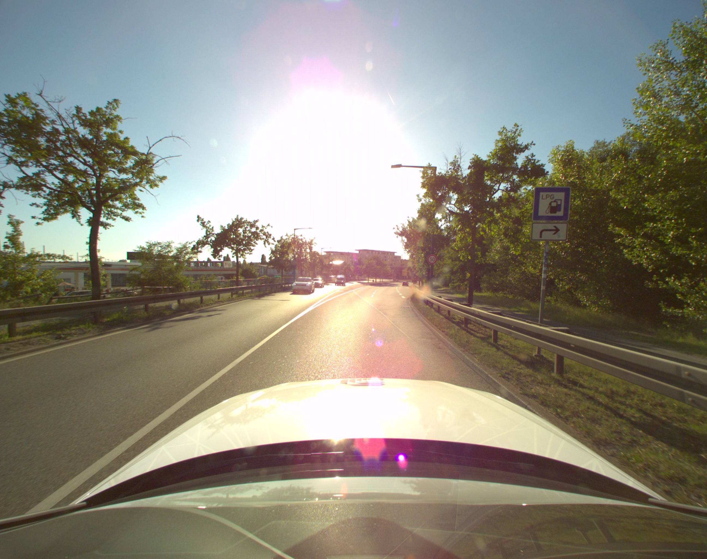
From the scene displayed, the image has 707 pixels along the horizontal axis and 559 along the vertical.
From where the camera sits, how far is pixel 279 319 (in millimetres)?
9749

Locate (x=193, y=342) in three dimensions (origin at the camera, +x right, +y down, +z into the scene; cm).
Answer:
(-395, 153, 632)

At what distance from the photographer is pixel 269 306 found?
14.1 metres

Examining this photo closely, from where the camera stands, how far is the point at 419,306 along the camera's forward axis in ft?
45.4

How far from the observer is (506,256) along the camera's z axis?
17579mm

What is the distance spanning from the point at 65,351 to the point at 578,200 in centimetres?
1681

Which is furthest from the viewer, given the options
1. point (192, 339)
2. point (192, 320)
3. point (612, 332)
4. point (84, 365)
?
point (192, 320)

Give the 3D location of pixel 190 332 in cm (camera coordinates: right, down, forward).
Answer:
(-474, 152, 749)

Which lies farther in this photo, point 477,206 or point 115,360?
point 477,206

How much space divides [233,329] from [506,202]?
9.15m

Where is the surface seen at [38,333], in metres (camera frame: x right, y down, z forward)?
(-7.73, 1.32, 6.39)

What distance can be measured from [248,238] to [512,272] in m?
19.6

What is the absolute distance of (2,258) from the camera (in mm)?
9789

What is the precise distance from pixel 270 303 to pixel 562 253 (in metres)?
14.5

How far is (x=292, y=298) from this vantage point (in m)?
19.8

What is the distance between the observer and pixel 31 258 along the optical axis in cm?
998

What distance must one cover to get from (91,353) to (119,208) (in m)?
5.70

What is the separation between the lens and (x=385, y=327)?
333 inches

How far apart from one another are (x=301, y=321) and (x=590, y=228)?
11.4 metres

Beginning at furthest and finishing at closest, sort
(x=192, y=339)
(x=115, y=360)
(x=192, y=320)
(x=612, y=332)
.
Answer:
(x=192, y=320) > (x=612, y=332) > (x=192, y=339) > (x=115, y=360)

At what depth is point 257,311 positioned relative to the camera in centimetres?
1211

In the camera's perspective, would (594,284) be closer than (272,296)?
Yes
